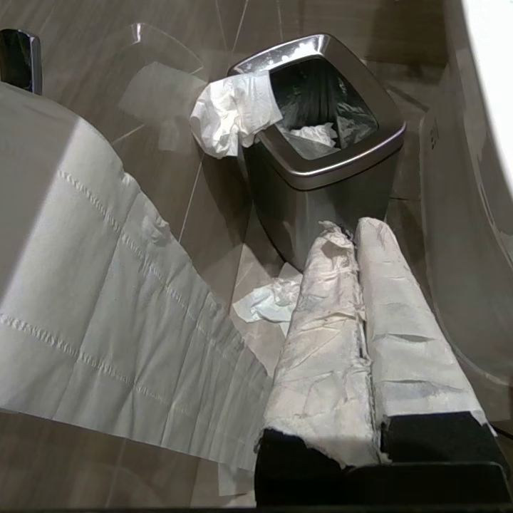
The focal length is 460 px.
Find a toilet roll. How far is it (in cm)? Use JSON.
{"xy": [37, 311], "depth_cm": 15.0}
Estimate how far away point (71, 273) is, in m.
0.166
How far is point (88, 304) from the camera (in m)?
0.179
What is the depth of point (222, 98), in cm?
56.6
